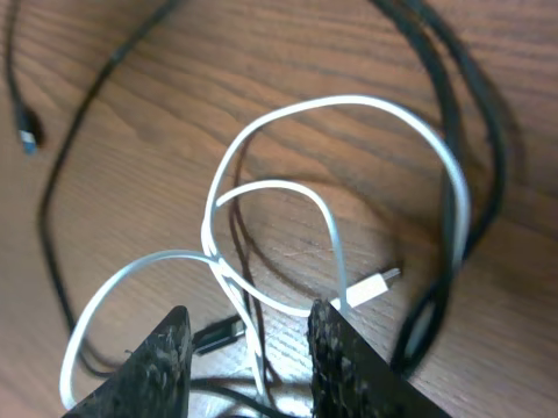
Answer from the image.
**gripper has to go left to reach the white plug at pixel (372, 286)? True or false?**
false

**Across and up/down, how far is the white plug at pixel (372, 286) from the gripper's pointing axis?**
right: 5.4 cm; down: 2.2 cm

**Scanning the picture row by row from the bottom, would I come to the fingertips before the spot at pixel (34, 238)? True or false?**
true

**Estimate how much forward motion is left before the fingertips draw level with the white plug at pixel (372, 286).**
~5.5 cm

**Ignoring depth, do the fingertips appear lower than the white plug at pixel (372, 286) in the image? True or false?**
true

